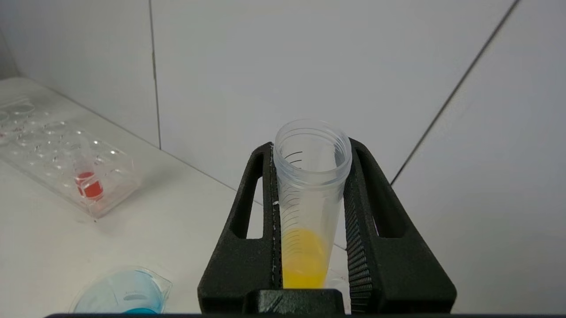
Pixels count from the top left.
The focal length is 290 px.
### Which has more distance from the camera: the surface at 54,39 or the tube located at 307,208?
surface at 54,39

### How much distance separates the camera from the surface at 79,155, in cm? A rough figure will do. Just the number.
38

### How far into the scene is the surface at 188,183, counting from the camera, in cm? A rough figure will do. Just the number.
51

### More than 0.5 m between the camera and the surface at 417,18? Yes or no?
No

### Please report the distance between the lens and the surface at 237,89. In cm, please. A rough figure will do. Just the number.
40

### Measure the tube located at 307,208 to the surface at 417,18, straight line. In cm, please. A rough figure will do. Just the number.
25

